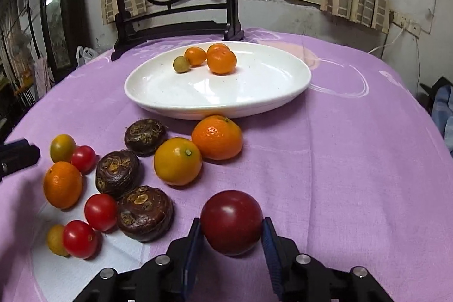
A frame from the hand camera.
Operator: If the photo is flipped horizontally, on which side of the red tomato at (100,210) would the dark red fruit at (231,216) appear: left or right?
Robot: left
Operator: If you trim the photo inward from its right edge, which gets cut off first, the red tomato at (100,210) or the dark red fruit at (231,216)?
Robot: the dark red fruit
